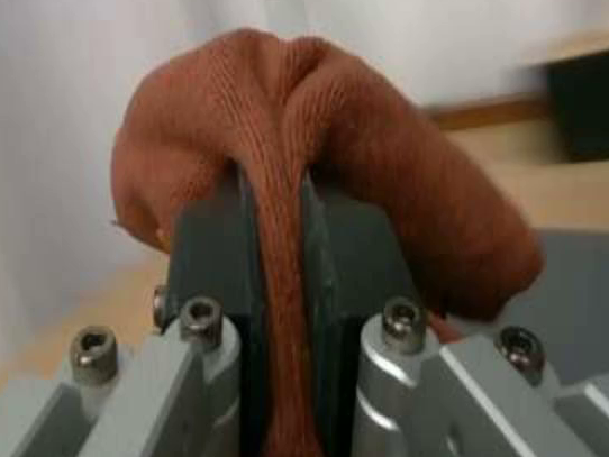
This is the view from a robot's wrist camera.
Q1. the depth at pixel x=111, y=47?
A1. 97.1 cm.

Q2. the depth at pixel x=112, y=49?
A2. 97.2 cm.

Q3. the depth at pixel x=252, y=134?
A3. 12.3 cm.

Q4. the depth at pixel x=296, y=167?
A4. 12.2 cm.

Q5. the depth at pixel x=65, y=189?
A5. 96.7 cm.

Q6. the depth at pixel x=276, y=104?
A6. 13.2 cm.

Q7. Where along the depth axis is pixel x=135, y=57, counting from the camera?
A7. 98.4 cm.

